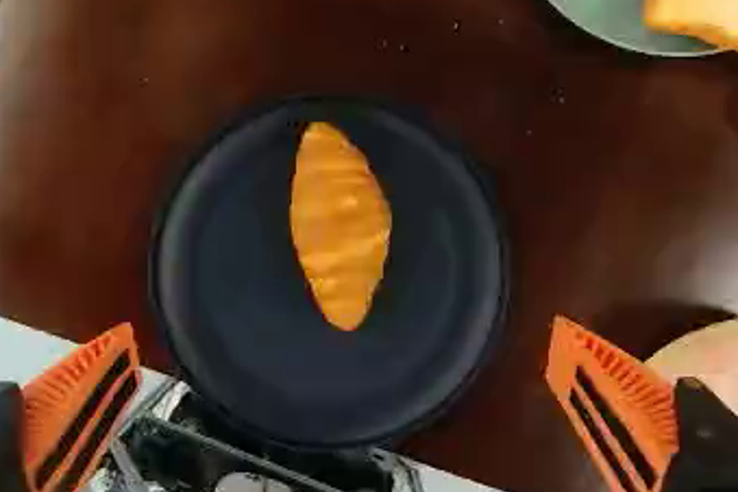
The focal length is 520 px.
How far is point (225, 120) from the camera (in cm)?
38.3
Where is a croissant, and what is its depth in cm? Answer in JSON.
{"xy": [338, 210], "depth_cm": 33.2}
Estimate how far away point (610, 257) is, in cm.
38.5
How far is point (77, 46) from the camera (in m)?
0.383
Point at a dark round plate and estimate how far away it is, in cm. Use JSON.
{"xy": [310, 384], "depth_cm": 38.4}
